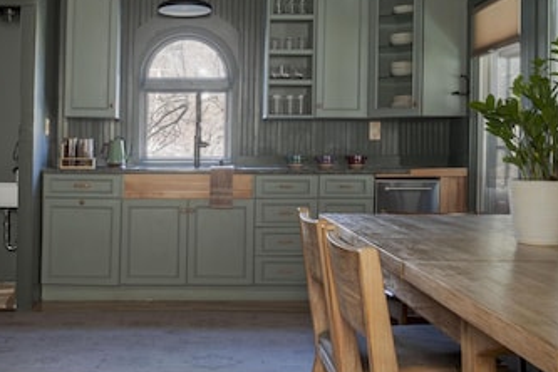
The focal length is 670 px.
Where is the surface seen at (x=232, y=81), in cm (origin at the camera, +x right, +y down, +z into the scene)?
(-40, -87, 556)

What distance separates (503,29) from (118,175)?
2850mm

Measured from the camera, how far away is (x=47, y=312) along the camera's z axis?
4.43m

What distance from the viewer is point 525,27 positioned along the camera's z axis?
4392 millimetres

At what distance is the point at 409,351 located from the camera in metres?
1.77

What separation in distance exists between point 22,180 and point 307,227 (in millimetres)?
3341

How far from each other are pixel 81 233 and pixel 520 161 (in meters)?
3.50

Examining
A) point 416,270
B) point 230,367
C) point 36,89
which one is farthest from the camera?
point 36,89

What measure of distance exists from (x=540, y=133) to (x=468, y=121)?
3.36 m

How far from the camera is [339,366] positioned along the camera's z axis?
1.58 metres

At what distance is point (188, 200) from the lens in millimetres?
4892

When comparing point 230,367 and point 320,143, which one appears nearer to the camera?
point 230,367

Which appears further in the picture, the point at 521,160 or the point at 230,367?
the point at 230,367

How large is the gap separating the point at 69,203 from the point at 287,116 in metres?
1.86

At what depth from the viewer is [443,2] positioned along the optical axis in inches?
204

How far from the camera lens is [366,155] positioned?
18.6 ft

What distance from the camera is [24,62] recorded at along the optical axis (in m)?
4.52

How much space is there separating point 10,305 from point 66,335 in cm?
98

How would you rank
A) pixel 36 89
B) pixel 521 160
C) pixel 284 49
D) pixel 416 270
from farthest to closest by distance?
pixel 284 49 > pixel 36 89 > pixel 521 160 > pixel 416 270

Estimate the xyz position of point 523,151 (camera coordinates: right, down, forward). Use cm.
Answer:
(68, -10, 198)

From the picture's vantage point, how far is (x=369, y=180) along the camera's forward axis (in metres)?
5.03

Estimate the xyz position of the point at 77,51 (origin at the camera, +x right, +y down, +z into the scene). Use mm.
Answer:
(-1552, -1044, 5011)
